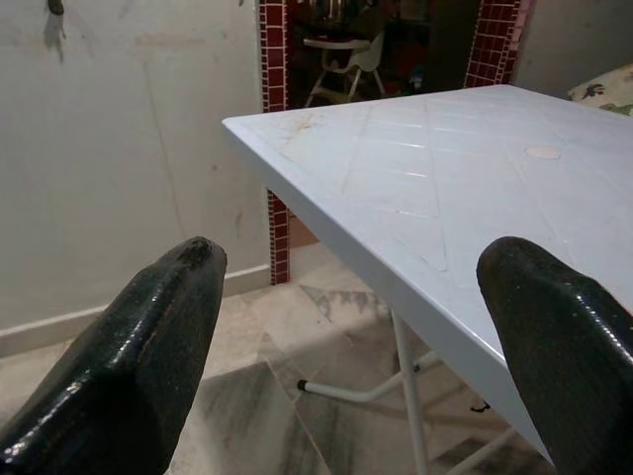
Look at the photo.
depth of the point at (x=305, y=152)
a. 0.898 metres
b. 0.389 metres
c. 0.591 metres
c.

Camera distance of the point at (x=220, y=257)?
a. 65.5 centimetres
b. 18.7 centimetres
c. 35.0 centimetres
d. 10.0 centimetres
d.

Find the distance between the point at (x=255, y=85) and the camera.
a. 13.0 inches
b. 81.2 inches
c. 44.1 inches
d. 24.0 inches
c.

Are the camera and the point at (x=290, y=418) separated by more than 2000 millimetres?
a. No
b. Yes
a.

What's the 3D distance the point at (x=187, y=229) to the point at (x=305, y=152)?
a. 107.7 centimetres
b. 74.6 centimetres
b.

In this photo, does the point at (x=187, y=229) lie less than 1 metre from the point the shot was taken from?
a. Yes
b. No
b.

